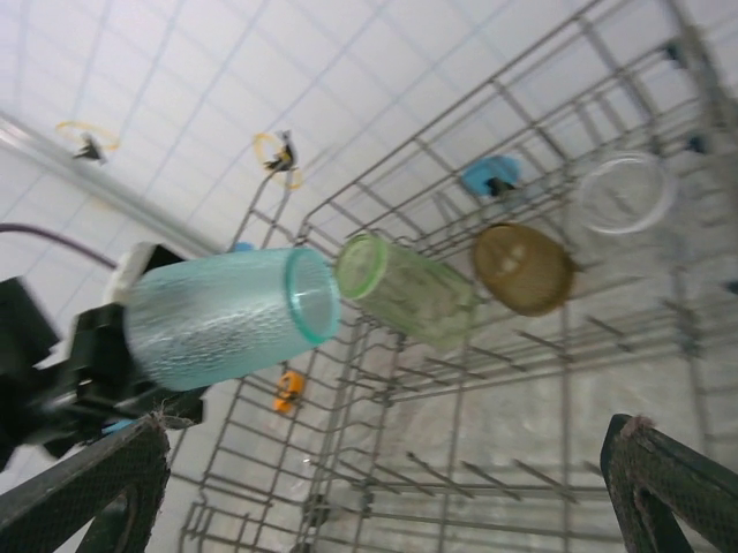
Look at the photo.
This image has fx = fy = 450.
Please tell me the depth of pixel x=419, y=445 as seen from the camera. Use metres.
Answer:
0.483 metres
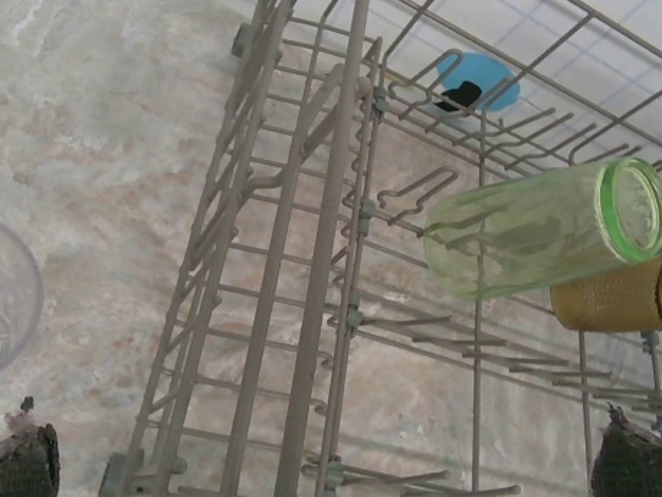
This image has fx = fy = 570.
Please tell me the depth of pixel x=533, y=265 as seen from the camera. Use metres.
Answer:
0.360 metres
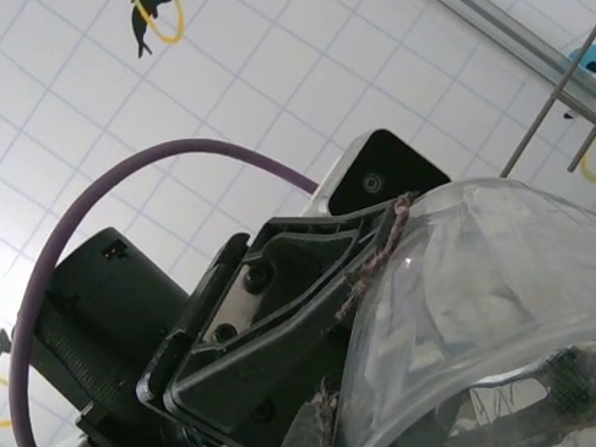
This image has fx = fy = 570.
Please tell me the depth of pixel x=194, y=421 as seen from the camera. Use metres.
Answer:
0.162 metres
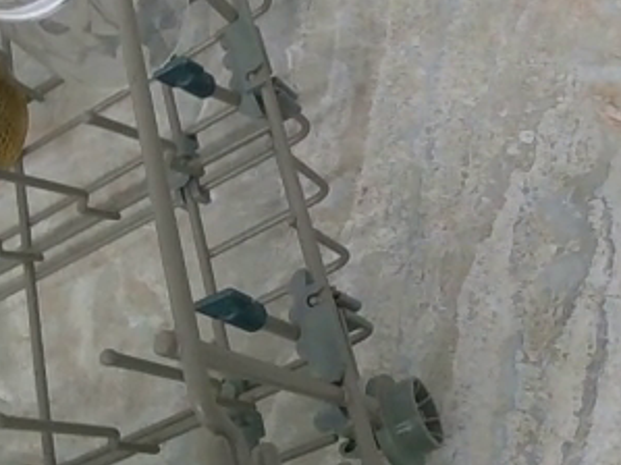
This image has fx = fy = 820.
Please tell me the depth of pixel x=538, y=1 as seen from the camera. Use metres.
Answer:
0.335 metres
